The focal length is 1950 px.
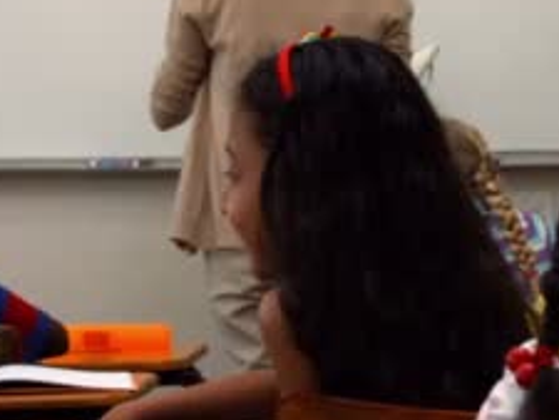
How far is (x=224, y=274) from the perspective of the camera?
4201 mm

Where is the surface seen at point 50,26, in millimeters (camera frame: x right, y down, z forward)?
(-524, -422, 4548)

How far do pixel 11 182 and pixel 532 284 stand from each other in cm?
193

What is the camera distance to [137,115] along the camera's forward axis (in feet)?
14.9

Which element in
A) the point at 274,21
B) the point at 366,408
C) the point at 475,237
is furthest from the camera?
the point at 274,21

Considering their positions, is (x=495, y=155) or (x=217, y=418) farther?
(x=495, y=155)

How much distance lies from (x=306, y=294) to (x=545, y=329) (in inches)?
27.8

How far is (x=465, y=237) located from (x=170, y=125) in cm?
221

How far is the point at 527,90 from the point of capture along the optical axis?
449 cm

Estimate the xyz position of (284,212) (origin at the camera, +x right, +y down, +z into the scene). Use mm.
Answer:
(5, 3, 2062)

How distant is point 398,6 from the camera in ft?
13.1

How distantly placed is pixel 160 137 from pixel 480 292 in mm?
2602

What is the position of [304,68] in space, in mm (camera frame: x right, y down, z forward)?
(27, -153, 2111)

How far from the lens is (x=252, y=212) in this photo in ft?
7.04

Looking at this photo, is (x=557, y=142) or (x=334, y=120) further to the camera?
(x=557, y=142)

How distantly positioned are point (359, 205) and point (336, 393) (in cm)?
20

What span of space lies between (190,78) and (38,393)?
135 centimetres

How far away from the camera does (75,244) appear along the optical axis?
4.58 meters

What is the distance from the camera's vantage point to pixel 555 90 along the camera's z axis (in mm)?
4482

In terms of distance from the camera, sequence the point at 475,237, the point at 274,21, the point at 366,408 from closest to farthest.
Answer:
the point at 366,408 < the point at 475,237 < the point at 274,21

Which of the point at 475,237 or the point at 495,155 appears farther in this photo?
the point at 495,155

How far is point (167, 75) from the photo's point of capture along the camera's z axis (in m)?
4.11

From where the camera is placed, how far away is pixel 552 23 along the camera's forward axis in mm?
4485
